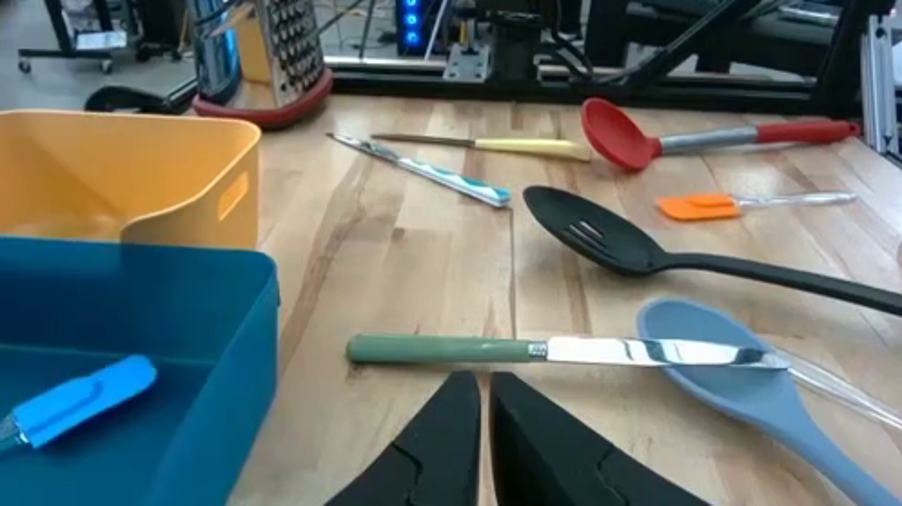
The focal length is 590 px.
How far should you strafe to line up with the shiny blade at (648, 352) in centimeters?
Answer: Right: 9.2 cm
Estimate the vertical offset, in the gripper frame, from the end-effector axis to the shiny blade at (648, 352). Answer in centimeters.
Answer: Down: 6.4 cm
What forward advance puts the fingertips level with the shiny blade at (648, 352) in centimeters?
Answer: 15.3 cm
